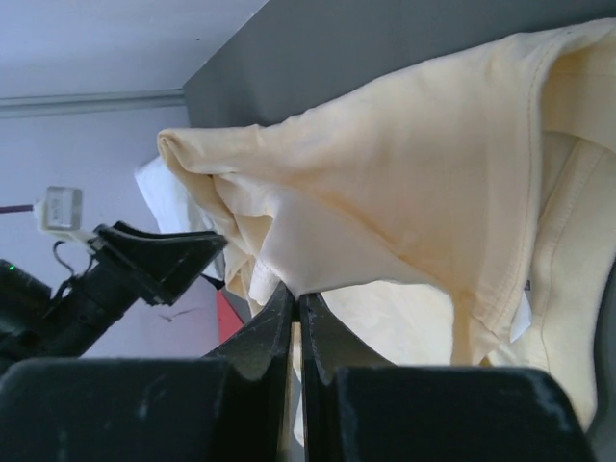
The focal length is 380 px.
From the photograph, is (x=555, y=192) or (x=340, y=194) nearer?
(x=555, y=192)

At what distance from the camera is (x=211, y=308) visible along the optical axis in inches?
35.21

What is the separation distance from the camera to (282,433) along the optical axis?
0.198 ft

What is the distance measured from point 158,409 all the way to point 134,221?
829 mm

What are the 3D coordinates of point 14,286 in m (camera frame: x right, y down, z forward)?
(-0.273, 0.049, 0.348)

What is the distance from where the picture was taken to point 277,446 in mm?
62

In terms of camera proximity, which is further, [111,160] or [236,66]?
[111,160]

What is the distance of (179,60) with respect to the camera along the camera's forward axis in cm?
53.1

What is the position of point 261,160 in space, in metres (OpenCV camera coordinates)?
(-0.049, -0.077, 0.393)

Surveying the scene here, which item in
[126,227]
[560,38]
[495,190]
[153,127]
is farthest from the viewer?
[153,127]

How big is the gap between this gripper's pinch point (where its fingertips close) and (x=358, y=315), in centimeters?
19.8

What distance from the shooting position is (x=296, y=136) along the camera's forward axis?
344mm

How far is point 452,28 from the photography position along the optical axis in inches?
7.66

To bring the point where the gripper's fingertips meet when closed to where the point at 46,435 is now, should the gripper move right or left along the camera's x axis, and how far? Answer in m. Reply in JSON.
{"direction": "left", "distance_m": 0.017}

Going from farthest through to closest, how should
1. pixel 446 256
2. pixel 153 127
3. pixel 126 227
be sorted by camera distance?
pixel 153 127 > pixel 126 227 > pixel 446 256

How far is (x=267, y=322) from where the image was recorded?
0.318ft

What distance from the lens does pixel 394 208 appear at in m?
0.262

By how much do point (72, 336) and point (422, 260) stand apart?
1.122 ft

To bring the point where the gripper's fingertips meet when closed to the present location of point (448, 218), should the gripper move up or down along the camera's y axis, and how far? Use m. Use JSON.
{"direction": "up", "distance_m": 0.030}

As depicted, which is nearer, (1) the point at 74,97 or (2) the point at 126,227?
(2) the point at 126,227

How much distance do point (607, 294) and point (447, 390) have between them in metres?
0.172

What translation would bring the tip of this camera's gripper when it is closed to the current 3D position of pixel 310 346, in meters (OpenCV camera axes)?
(0.004, 0.005, -0.066)

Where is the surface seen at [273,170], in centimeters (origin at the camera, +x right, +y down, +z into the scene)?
(-3.4, -6.4, 38.2)

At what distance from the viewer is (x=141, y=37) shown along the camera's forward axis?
41.2 centimetres

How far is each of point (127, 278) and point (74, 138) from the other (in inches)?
18.95

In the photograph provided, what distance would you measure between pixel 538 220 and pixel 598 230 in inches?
0.98

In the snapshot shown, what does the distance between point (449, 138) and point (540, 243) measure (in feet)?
0.244
